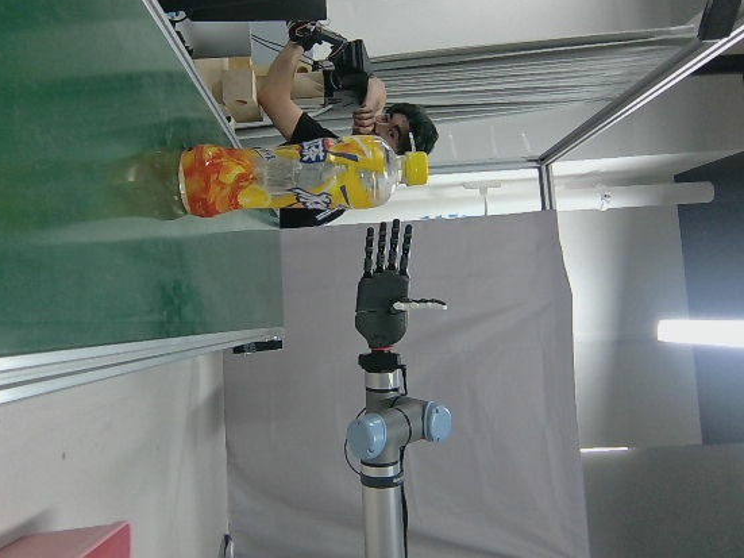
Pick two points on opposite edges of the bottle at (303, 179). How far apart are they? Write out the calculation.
True size ≈ 6.2 cm
Edges: (301, 144), (305, 207)
Apparent size = √((305 - 301)² + (207 - 144)²) = 63 px
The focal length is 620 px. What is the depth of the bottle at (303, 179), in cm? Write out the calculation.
Depth = focal length · true size / apparent size = 620 · 6.2 / 63 = 61.0 cm
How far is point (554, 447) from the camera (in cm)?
161.2
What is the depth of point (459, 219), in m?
1.705
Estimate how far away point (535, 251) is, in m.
1.681
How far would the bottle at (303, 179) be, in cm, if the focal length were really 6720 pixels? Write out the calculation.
Depth = focal length · true size / apparent size = 6720 · 6.2 / 63 = 661.3 cm
